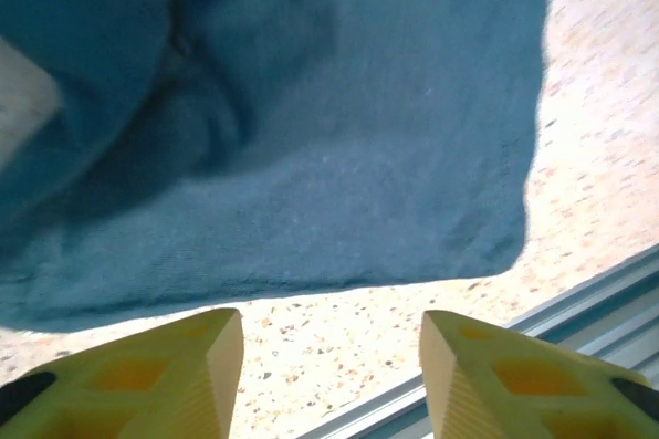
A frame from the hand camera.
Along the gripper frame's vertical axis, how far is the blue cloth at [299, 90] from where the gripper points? 3.0 cm up
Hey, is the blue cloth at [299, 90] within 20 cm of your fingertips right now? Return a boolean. true
